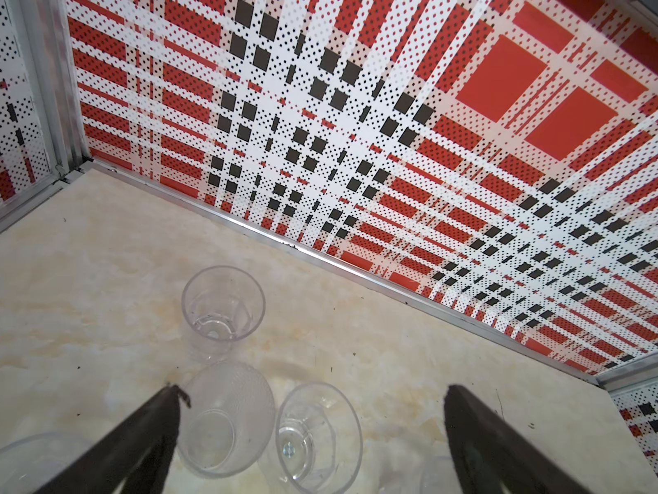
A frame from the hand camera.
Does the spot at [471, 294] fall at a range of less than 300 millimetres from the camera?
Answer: No
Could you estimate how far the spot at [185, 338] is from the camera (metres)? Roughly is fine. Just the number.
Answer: 0.33
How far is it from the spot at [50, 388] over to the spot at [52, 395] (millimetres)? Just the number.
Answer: 7
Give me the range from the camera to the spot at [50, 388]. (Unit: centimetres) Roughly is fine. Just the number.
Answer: 24
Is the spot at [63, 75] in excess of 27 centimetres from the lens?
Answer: Yes
